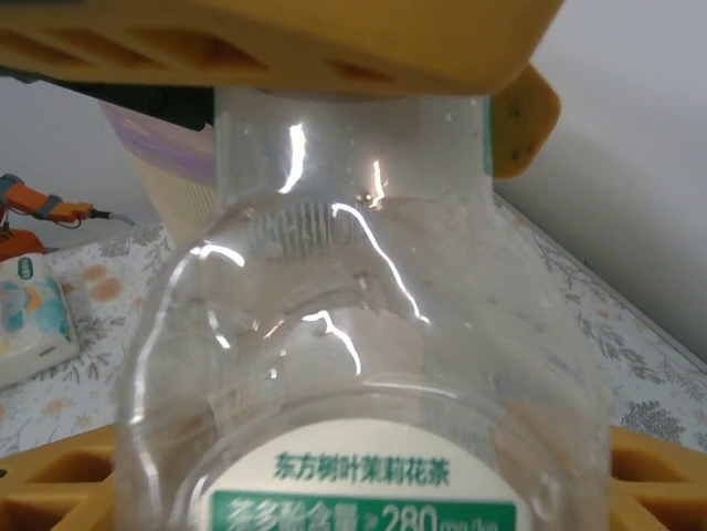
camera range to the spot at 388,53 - 34 millimetres.
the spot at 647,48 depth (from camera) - 454 millimetres.
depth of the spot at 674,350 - 471 millimetres.
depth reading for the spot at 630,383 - 444 millimetres.
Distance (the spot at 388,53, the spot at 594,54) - 597 millimetres.
